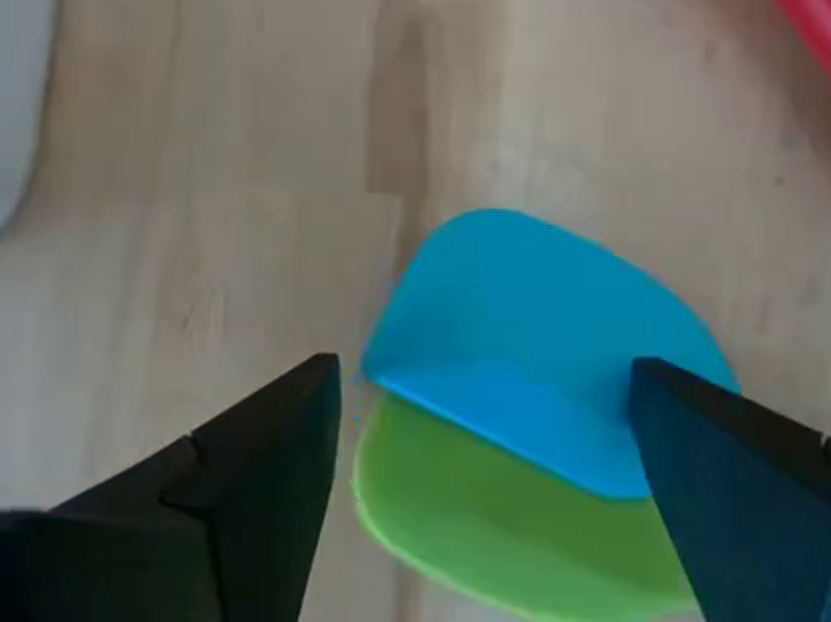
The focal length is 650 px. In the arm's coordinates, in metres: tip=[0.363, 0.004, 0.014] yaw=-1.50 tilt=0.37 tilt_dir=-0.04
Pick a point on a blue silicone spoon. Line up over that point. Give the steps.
Blue silicone spoon: pixel (543, 354)
Where the gripper would land: (488, 382)
Gap right in the picture: about 0.009 m
Gap up in the picture: about 0.005 m
Picture right, in the arm's axes = (cos(yaw), sin(yaw)) = (cos(-1.50), sin(-1.50)) = (0.071, -0.997)
Picture up, in the arm's axes = (-sin(yaw), cos(yaw)) = (0.997, 0.071)
Move = gap right * picture right + gap up * picture up = 0.009 * (0.071, -0.997) + 0.005 * (0.997, 0.071) = (0.006, -0.009) m
New position = tip + move = (0.363, 0.004) + (0.006, -0.009) = (0.369, -0.005) m
Length of the move = sqrt(0.006^2 + (-0.009)^2) = 0.011 m
Lined up already (within 0.02 m)? 0.011 < 0.02, so yes
